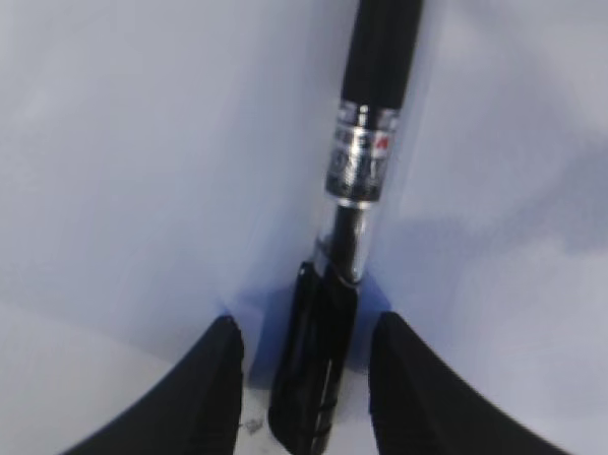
**Give the lateral move that would center the gripper on the black pen at pixel (371,122). Use m.**
right 0.013 m

**Report the black pen at pixel (371,122)'s offset above or below the gripper's aim line in the gripper's own frame. Use m.**
up 0.052 m

**Along the viewing direction, how far away is the black pen at pixel (371,122) in m?**
0.092 m

